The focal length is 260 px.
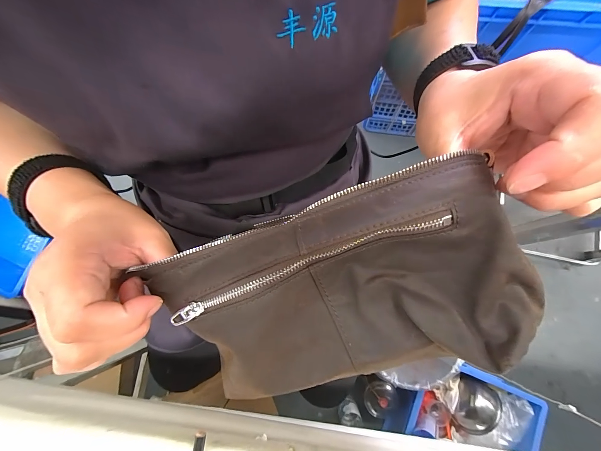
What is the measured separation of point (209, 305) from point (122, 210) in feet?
0.322

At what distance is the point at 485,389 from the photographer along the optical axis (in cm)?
79.3

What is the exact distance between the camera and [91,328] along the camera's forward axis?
0.118 metres

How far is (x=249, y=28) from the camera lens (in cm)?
14.5

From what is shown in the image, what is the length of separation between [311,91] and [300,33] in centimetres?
3.6

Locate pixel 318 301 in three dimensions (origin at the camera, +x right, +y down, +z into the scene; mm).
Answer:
(11, 45, 153)

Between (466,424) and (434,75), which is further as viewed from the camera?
(466,424)

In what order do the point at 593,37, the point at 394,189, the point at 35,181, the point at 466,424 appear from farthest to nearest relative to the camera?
the point at 466,424
the point at 593,37
the point at 35,181
the point at 394,189

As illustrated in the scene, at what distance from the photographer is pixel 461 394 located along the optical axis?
80.1 cm

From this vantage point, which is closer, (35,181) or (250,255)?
(250,255)

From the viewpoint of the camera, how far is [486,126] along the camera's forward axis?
0.139 m

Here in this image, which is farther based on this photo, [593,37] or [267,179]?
[593,37]

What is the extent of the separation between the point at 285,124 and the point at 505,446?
1.151 m

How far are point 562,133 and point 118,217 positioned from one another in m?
0.237

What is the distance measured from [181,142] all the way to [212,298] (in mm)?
109

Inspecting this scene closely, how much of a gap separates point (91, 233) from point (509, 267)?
22.4cm

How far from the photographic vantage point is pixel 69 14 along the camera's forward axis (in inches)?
5.13

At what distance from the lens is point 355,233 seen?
0.432 feet

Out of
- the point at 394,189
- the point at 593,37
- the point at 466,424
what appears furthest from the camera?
the point at 466,424

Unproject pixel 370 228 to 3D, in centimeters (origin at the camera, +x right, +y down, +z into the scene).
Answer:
(3.6, 0.1, 13.1)

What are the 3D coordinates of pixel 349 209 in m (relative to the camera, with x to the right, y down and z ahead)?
(0.026, -0.009, 0.140)

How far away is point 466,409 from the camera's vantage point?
2.535 feet

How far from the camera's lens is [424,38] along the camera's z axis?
0.234m
